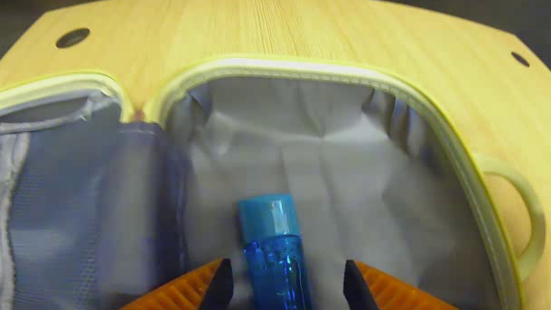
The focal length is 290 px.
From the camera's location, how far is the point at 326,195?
22.4 centimetres

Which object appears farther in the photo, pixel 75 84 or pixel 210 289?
pixel 75 84

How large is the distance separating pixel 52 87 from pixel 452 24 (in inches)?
26.99

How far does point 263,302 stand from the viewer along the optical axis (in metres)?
0.158

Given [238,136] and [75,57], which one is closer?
[238,136]

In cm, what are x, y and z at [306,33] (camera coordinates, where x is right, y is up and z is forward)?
(4.3, 19.6, 37.8)

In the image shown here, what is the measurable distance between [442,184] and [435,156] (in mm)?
27

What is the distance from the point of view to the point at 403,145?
0.792ft

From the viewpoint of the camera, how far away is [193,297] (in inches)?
4.20

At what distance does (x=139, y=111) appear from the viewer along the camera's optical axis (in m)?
0.182

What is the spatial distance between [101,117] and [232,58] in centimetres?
11.8

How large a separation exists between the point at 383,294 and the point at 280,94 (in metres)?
0.188

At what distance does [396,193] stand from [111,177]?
0.210 m

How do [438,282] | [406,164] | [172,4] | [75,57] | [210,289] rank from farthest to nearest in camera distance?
[172,4] → [75,57] → [406,164] → [438,282] → [210,289]

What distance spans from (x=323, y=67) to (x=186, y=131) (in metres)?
0.126

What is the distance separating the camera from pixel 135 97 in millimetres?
278

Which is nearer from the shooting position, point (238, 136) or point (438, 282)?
point (438, 282)

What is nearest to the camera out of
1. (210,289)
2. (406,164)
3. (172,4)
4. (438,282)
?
(210,289)

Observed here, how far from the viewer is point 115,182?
0.473ft

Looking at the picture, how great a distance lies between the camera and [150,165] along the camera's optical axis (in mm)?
160

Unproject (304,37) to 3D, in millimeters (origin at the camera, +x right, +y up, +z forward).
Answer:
(40, 186, 371)

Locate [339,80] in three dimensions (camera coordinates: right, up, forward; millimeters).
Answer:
(53, 70, 230)

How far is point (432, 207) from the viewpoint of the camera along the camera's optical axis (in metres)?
0.203
